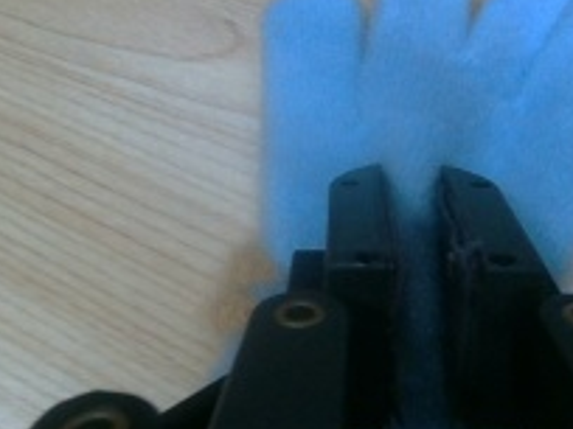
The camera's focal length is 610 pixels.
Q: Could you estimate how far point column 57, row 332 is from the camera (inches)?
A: 4.5 inches
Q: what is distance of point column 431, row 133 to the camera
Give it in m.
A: 0.107 meters
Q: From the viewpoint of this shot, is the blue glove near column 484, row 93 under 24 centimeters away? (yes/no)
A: Yes
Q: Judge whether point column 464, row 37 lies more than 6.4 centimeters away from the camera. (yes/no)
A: Yes
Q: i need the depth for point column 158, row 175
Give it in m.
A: 0.123 meters
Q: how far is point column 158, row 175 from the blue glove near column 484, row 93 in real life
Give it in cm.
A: 6.5 centimeters
